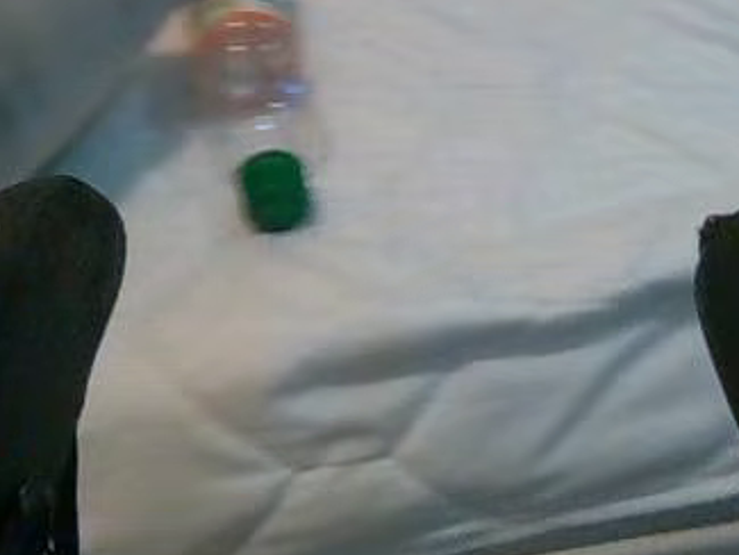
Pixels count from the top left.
### Cropping away the lower part of the picture bit by bit, which of the green cap at (273, 178) or the bottle at (244, 19) is the last to remain?
the bottle

### When packing a bag, which of the bottle at (244, 19) or the green cap at (273, 178) is the bulkier item to fit in?
the bottle

### Moving the bottle at (244, 19) which way, right or left, would make it more off-centre in the picture?
left

### Would the bottle at (244, 19) fit inside a box that only just holds the green cap at (273, 178)?
no

### In top-left-origin pixel coordinates, is the y of the green cap at (273, 178) minus the y of the bottle at (244, 19) positive or negative?
positive

